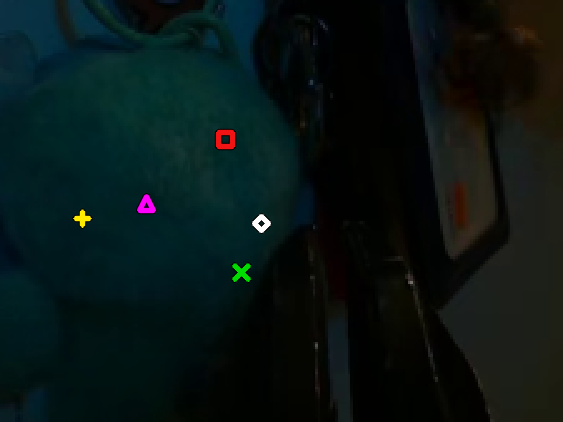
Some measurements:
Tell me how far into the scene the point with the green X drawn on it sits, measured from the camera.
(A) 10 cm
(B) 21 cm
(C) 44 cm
(A) 10 cm
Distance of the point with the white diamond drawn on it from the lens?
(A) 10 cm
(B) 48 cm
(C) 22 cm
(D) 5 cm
(A) 10 cm
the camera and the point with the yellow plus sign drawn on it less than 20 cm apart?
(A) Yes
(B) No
(A) Yes
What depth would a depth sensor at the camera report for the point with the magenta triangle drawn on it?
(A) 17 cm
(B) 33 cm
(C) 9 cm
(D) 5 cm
(C) 9 cm
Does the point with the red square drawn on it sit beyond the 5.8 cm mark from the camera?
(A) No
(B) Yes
(B) Yes
